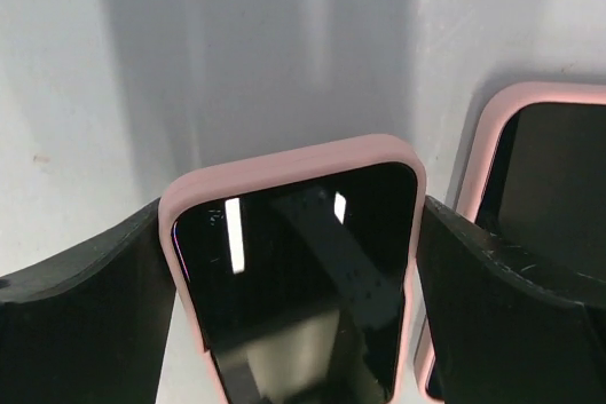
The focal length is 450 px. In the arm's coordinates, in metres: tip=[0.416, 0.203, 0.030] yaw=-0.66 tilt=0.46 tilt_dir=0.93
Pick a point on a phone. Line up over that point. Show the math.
Phone: pixel (289, 246)
Where the gripper would land: (299, 204)
Offset right in the picture ≈ -0.002 m
Offset up in the picture ≈ 0.000 m
Picture right, in the arm's axes = (cos(yaw), sin(yaw)) = (cos(-0.66), sin(-0.66)) = (0.790, -0.613)
Picture up, in the arm's axes = (-sin(yaw), cos(yaw)) = (0.613, 0.790)
Move = offset right × picture right + offset up × picture up = -0.002 × (0.790, -0.613) + 0.000 × (0.613, 0.790) = (-0.002, 0.001) m
Target = tip + move = (0.416, 0.203) + (-0.002, 0.001) = (0.414, 0.204) m
Distance to move = √((-0.002)² + 0.001²) = 0.002 m
Lined up to begin with (within 0.02 m)? 0.002 < 0.02, so yes
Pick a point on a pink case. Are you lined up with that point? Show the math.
Pink case: pixel (258, 173)
Where the gripper would land: (299, 204)
Offset right in the picture ≈ -0.010 m
Offset up in the picture ≈ 0.024 m
Picture right, in the arm's axes = (cos(yaw), sin(yaw)) = (cos(-0.66), sin(-0.66)) = (0.790, -0.613)
Picture up, in the arm's axes = (-sin(yaw), cos(yaw)) = (0.613, 0.790)
Move = offset right × picture right + offset up × picture up = -0.010 × (0.790, -0.613) + 0.024 × (0.613, 0.790) = (0.007, 0.025) m
Target = tip + move = (0.416, 0.203) + (0.007, 0.025) = (0.423, 0.228) m
Distance to move = √(0.007² + 0.025²) = 0.026 m
Lined up (within 0.02 m)? 0.026 ≥ 0.02, so no
